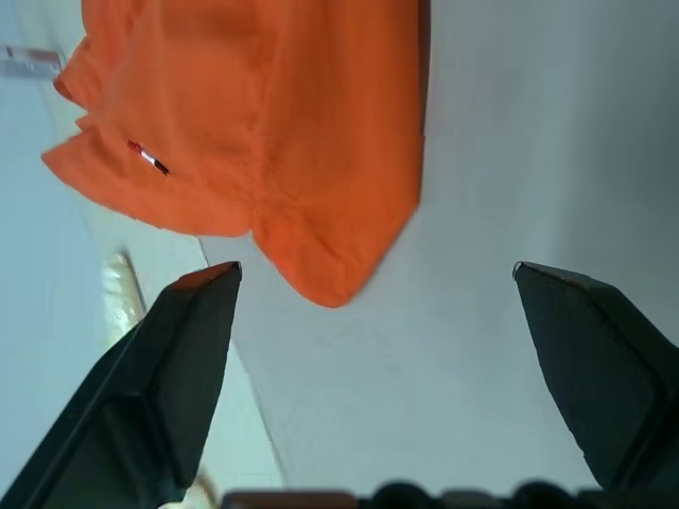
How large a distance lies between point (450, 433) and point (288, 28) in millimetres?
173

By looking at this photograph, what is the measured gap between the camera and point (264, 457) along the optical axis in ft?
1.119

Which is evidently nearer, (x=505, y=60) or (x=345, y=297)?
(x=505, y=60)

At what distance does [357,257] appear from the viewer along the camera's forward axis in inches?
7.48

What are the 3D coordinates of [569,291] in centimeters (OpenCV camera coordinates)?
(4.6, 0.7, 8.1)

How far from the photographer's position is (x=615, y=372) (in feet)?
0.222

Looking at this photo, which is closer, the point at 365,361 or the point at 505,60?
the point at 505,60

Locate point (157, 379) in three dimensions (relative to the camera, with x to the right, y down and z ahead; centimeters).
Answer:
(-2.6, 1.8, 6.2)

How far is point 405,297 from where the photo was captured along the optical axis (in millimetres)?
177

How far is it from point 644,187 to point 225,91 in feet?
0.490

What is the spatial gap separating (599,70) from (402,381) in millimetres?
142

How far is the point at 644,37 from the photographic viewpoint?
0.326 feet

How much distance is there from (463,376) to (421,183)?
7.7cm

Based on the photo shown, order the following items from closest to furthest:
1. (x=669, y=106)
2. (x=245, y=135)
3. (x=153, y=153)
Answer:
(x=669, y=106), (x=245, y=135), (x=153, y=153)

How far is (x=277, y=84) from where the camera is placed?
15.8 centimetres

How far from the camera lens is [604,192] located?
0.369 ft

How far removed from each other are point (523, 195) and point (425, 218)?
0.039m

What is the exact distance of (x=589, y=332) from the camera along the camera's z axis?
0.074 m

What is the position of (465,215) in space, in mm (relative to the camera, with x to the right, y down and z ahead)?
(46, -14, 147)

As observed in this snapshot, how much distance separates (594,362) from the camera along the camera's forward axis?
0.240 feet

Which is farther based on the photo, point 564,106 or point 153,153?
point 153,153

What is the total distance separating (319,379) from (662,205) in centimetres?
19.2

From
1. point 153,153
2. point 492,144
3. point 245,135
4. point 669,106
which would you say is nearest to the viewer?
point 669,106
